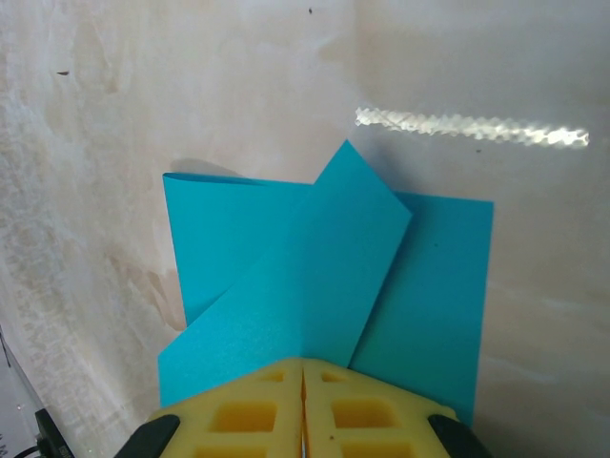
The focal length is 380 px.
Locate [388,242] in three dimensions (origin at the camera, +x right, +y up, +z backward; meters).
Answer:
(0.015, -0.002, -0.067)

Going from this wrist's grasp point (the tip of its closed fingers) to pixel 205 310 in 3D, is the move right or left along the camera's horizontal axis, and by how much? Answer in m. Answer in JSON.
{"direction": "left", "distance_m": 0.029}

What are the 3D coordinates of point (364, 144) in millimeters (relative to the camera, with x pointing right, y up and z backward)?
(11, 16, -67)

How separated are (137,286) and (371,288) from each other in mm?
115

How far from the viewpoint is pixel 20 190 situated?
0.813 feet

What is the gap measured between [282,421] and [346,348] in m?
0.023

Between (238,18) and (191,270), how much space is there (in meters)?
0.070

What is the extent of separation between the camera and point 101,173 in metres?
0.149

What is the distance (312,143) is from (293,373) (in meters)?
0.048

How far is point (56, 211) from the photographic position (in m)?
0.204

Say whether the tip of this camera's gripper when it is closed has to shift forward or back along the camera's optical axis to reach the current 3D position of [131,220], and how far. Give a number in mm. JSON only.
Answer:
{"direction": "forward", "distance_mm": 48}

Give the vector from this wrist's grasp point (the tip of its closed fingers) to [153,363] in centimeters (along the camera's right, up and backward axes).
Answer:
(-6.6, -2.1, -6.8)

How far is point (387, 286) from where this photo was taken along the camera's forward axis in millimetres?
70

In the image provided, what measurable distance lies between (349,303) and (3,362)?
0.703 meters

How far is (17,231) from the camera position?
287mm

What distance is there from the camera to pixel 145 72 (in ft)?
0.358

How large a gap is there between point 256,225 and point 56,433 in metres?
0.442

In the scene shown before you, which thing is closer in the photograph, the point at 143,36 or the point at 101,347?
the point at 143,36

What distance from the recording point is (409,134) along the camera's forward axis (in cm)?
6.1

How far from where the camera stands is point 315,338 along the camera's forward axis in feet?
0.277

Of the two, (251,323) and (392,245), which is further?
(251,323)

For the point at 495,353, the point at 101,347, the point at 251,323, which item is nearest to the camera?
the point at 495,353

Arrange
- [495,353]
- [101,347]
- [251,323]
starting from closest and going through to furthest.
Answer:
[495,353]
[251,323]
[101,347]

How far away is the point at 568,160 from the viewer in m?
0.048

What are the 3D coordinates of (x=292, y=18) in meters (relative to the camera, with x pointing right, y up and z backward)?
(-0.003, 0.041, -0.071)

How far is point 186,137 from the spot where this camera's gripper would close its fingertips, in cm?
7.1

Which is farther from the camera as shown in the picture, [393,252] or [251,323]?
[251,323]
